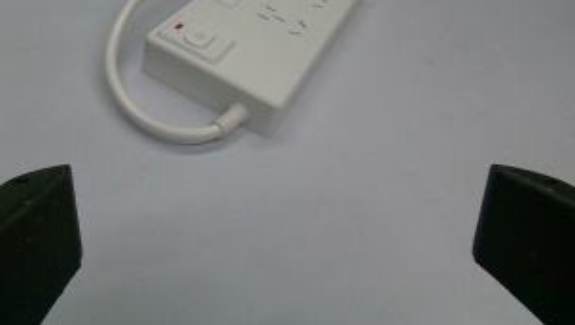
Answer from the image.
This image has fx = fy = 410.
[INFO] distance camera to the power strip at <260, 29>: 25.8 centimeters
[INFO] depth to the point at <243, 99>: 22.2 centimeters
